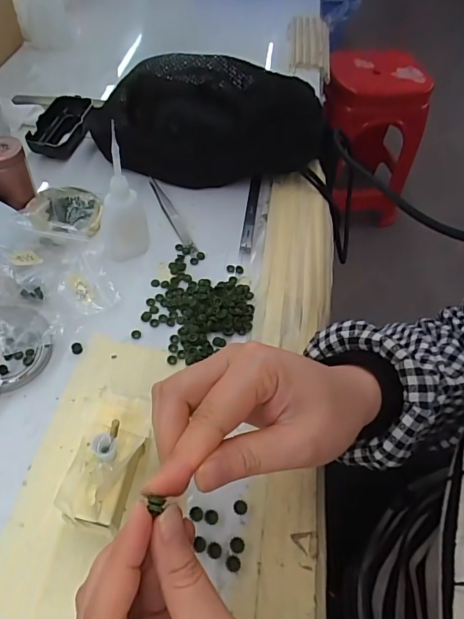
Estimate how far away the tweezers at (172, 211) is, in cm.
44.3
